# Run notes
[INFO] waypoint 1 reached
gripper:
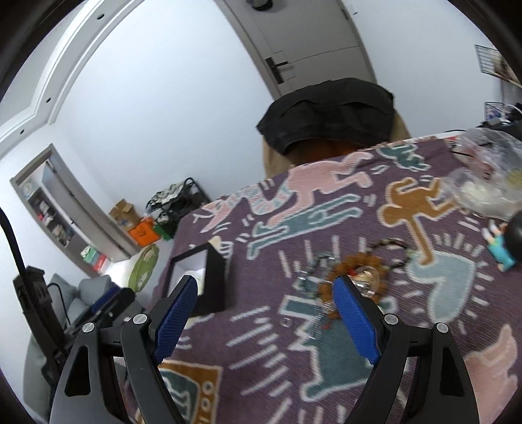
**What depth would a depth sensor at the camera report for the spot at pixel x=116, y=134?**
151.9 cm.

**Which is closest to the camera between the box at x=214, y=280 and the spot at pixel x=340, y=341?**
The spot at pixel x=340, y=341.

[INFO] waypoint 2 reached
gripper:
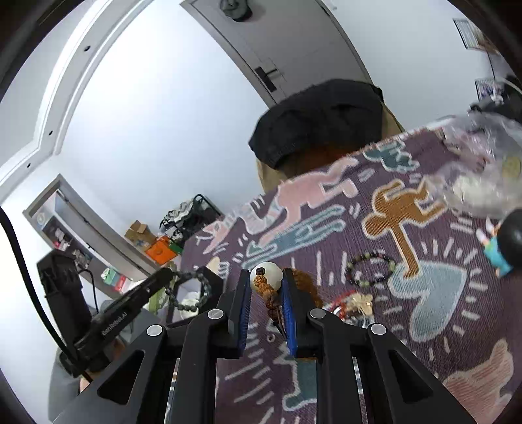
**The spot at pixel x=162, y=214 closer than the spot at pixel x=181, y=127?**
No.

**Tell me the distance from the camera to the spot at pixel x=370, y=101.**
46.9 cm.

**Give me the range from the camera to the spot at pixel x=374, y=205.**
31.7 cm.

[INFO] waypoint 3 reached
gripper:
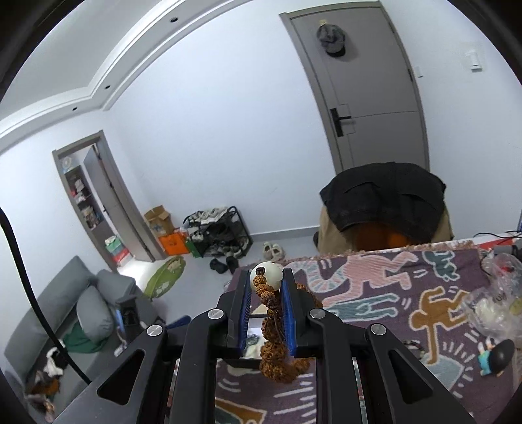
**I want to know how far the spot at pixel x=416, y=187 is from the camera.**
53.9 cm.

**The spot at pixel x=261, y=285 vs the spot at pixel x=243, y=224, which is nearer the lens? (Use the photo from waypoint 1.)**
The spot at pixel x=261, y=285.

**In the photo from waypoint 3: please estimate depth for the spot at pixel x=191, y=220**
205.4 cm.

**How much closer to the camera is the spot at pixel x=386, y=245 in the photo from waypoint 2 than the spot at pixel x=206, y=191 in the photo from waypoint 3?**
182.3 cm.

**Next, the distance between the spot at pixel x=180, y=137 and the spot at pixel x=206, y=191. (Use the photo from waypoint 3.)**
66.0 cm.

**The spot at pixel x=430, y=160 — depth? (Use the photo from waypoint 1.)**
31.2 cm.

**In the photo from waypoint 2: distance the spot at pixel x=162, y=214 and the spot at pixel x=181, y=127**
112.1 cm.

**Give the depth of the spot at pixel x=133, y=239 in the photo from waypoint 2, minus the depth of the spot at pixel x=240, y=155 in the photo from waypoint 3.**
55.5 cm.

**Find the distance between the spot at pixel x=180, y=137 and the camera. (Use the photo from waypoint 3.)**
179.8 cm.

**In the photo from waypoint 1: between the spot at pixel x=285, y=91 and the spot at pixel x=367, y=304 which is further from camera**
The spot at pixel x=285, y=91.

